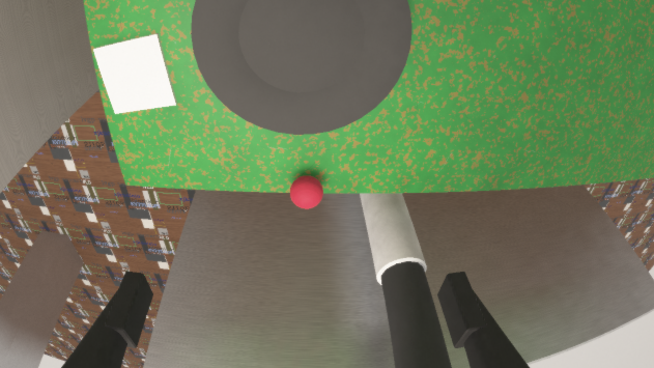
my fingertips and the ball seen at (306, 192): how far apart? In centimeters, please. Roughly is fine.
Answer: About 31 cm.
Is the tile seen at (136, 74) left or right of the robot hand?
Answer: Left.
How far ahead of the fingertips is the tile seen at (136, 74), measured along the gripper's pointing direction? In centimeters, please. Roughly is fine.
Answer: About 29 cm.
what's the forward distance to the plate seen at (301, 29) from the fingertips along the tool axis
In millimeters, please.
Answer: About 292 mm.
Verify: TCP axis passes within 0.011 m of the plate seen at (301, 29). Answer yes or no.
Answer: No.
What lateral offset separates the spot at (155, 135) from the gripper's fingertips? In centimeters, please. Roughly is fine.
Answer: Left by 18 cm.
